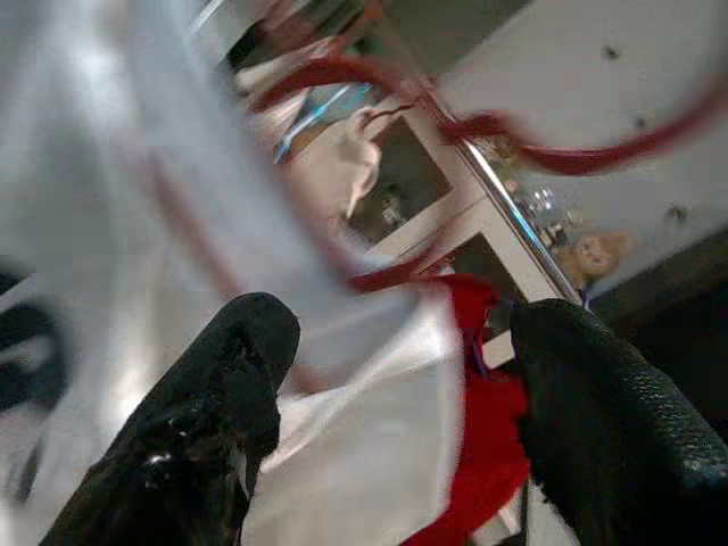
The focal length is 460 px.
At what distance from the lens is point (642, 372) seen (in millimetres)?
66

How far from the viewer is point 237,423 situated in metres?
0.067

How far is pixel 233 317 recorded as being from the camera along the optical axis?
8.1 centimetres

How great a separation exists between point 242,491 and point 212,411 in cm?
1.6

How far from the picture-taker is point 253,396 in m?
0.074

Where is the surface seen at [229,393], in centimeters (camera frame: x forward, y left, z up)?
(6.8, 2.0, -1.8)

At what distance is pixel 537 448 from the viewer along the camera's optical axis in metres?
0.082

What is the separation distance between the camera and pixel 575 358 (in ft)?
0.249

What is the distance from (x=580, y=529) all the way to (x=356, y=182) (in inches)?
26.39

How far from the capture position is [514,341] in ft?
0.328

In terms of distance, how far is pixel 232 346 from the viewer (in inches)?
2.92

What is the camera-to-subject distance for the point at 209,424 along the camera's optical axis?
0.201ft

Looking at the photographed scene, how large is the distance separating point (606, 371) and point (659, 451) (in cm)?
1.3

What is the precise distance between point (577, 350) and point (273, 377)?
0.173 ft

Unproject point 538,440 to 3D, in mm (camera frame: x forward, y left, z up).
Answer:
(83, -32, -31)

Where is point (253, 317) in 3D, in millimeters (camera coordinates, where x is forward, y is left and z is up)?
(83, 20, -9)

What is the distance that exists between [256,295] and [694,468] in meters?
0.073
